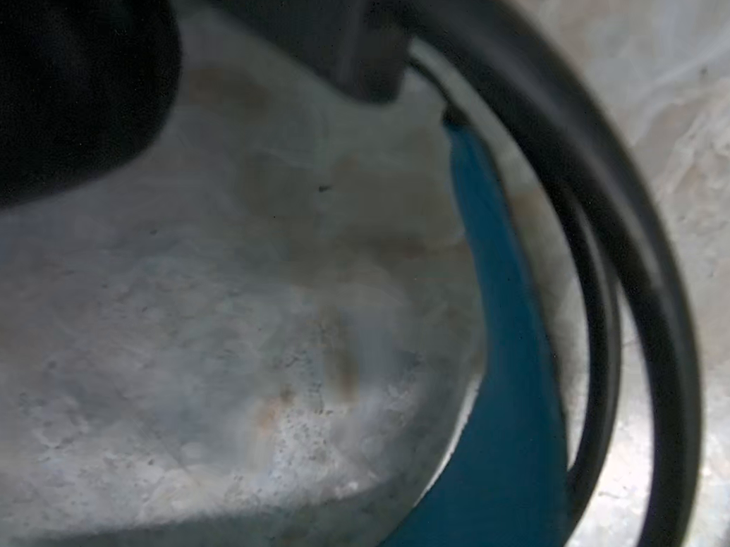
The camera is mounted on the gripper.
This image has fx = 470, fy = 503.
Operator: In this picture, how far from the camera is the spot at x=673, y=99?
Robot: 3.4 in
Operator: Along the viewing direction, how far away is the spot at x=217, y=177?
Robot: 4.1 in
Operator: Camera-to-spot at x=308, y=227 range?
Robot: 4.0 in
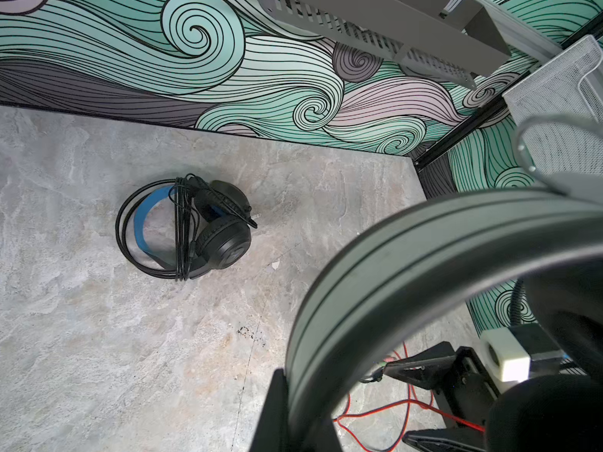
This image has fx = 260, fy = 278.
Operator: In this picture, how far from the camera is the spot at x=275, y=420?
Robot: 2.6 in
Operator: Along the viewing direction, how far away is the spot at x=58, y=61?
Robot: 16.6 in
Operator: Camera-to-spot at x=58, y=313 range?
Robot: 14.4 in
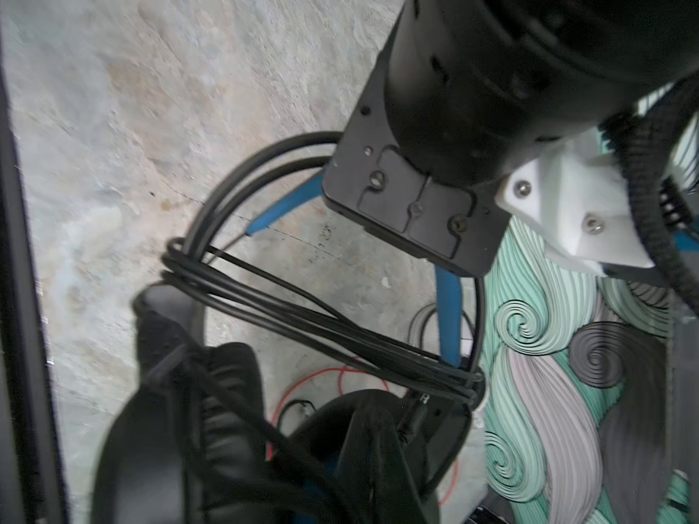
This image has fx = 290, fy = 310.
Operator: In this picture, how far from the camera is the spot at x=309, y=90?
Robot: 16.1 in
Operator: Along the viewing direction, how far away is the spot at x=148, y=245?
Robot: 12.2 in
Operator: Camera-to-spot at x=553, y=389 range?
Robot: 23.8 in
